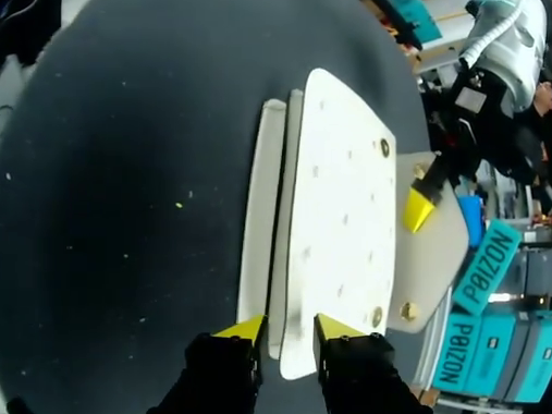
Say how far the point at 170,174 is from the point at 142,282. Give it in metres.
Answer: 0.067 metres
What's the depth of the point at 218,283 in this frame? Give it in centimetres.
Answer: 14.2 centimetres
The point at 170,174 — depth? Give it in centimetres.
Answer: 13.1 centimetres
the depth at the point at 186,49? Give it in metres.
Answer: 0.140 metres
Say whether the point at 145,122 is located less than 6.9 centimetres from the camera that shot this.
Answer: no
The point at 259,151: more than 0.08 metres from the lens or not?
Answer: yes
